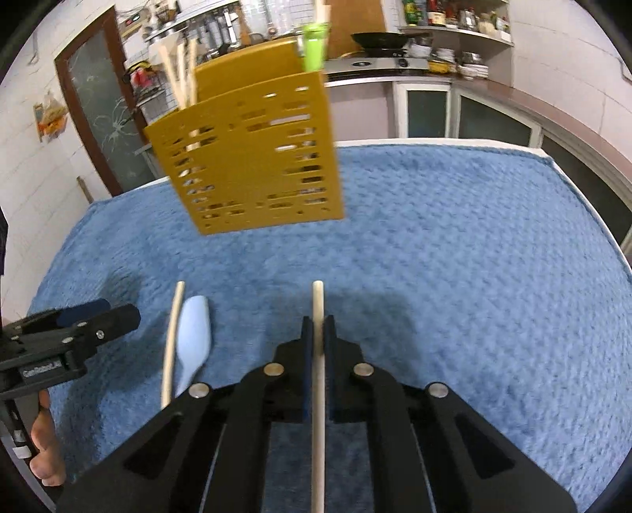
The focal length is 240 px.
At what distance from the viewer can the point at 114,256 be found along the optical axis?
25.5 cm

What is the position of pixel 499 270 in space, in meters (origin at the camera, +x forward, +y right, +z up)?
(0.153, 0.145, -0.008)

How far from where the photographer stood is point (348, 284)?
0.170 m

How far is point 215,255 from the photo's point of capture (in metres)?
0.215

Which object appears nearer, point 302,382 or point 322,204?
point 302,382

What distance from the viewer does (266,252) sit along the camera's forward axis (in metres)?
0.205

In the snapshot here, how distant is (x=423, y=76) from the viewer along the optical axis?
79.9cm

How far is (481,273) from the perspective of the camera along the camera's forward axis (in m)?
0.155

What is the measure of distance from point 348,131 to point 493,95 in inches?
27.84

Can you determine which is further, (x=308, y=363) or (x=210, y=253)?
(x=210, y=253)

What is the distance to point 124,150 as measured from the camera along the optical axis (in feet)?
4.070

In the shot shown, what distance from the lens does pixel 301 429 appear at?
0.111 meters

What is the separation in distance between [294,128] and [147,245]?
0.228m

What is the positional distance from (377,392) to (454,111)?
1322 mm

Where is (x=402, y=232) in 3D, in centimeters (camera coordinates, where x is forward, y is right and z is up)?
(19.5, 7.2, 2.3)

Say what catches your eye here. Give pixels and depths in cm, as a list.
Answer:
- blue towel (454,257): 16.9 cm
- spoon (194,331): 15.4 cm

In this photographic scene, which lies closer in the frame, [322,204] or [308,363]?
[308,363]

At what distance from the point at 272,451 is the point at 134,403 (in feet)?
0.389
